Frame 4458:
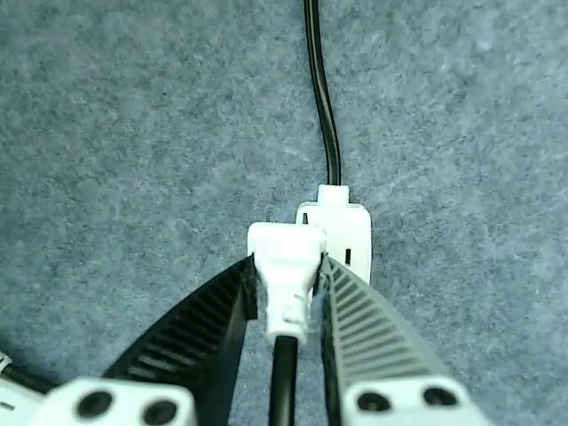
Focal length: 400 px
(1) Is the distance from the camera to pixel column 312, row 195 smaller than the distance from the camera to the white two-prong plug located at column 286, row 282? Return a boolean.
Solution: false
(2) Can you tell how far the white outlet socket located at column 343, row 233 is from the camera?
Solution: about 150 millimeters
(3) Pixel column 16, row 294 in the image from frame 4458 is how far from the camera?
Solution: about 190 millimeters
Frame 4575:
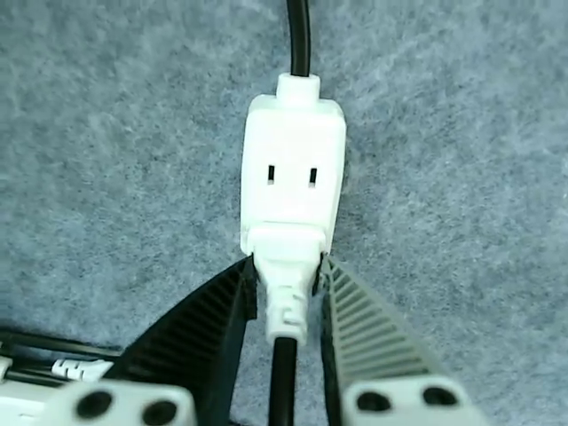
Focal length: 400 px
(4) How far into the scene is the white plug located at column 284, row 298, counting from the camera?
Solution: about 120 millimeters
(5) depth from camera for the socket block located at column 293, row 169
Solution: about 130 millimeters
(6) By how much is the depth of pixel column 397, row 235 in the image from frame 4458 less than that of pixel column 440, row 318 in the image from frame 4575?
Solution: 31 millimeters
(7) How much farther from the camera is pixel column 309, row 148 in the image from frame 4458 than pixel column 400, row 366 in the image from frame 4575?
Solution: 79 millimeters
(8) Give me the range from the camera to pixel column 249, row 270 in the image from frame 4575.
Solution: about 125 millimeters
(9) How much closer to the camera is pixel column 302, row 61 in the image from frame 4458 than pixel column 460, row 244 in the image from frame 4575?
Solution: 28 millimeters
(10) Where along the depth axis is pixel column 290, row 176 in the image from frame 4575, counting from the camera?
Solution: about 131 millimeters
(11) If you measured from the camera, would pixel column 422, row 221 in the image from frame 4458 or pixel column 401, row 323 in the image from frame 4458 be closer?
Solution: pixel column 401, row 323 in the image from frame 4458
